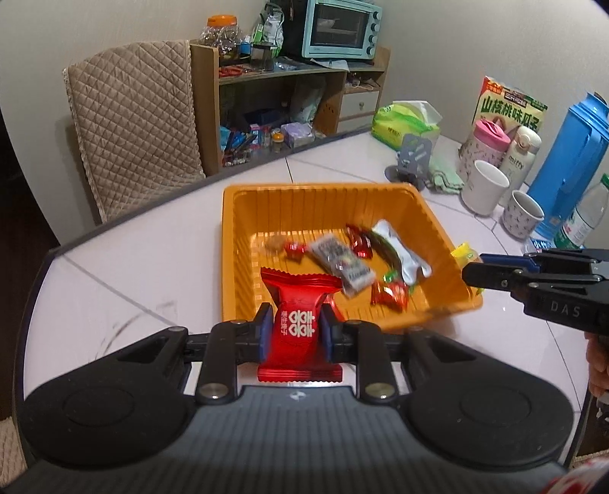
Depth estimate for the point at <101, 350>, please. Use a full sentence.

The distance between the lens and the point at <101, 350> is 24.6 cm.

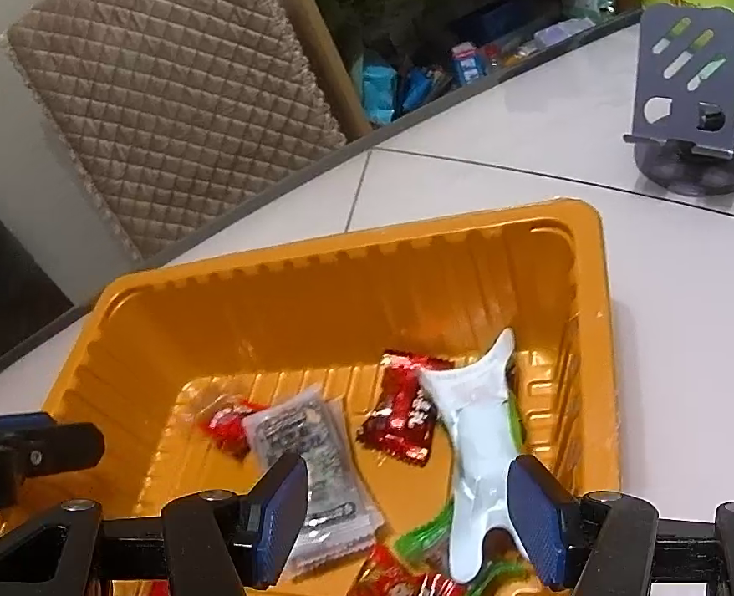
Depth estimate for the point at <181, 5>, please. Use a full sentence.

The distance between the lens and the point at <181, 5> is 87.1 cm.

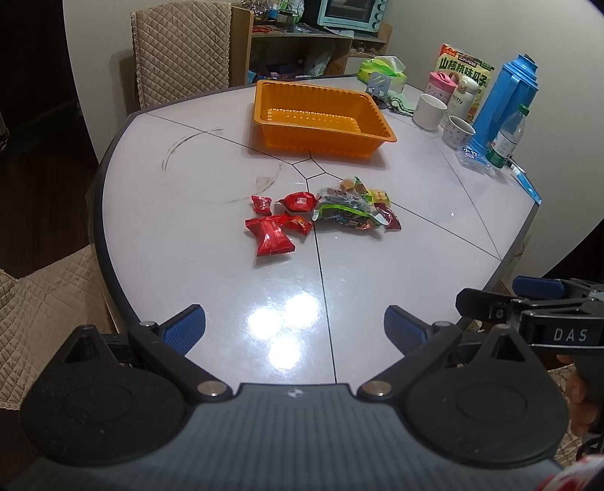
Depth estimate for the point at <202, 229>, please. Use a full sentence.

The distance between the lens and the point at <202, 229> is 39.0 cm.

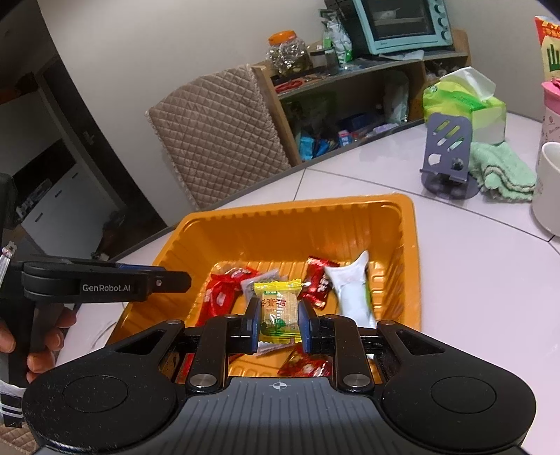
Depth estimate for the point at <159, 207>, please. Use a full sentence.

The distance between the lens and the point at <159, 207> is 131.1 cm.

